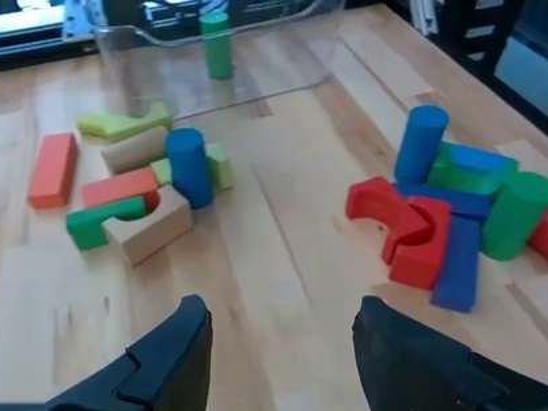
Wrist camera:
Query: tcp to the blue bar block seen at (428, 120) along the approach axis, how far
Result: 24.3 centimeters
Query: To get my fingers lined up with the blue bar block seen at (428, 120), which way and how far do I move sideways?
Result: right by 13.1 centimeters
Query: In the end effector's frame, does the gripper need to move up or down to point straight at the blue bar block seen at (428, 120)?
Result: up
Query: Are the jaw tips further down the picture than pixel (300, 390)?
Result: no
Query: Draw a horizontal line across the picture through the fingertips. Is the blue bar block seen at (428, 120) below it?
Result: no
